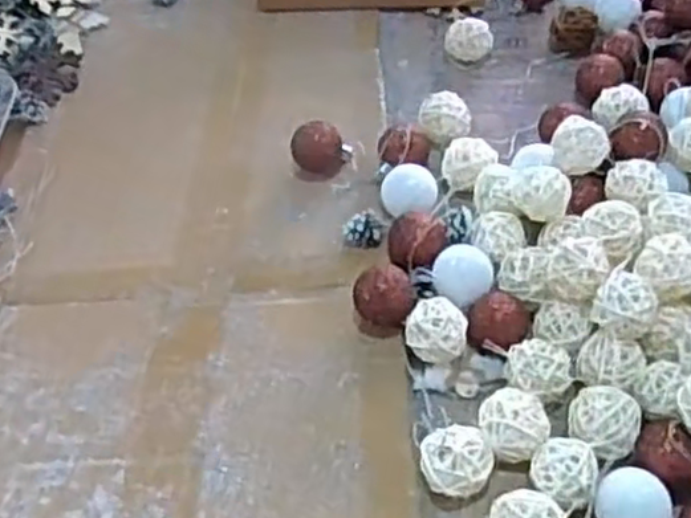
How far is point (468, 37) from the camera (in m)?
0.751
